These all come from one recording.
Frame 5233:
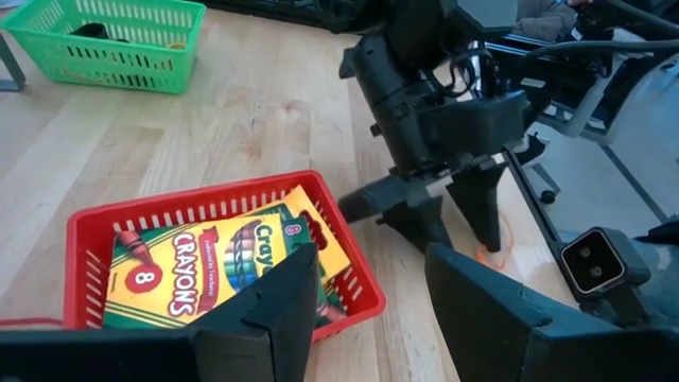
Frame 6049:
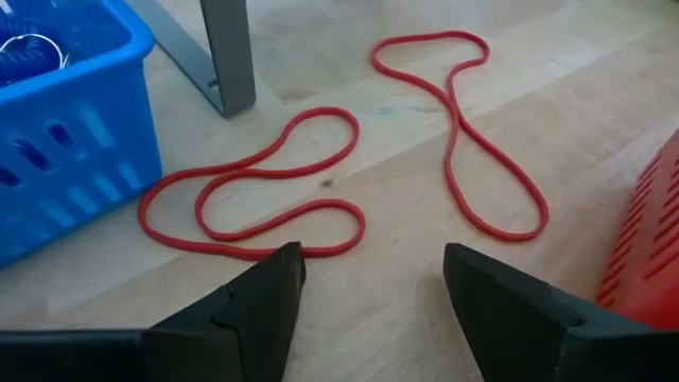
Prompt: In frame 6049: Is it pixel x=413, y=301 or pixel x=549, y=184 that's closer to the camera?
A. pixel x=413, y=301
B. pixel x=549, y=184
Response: A

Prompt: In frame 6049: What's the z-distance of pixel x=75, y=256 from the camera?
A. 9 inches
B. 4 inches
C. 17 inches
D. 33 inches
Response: B

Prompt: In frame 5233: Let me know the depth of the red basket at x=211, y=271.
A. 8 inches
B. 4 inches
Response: A

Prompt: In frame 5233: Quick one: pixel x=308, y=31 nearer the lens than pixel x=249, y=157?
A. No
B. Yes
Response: A

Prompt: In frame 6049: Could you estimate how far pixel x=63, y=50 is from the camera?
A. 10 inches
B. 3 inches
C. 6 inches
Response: C

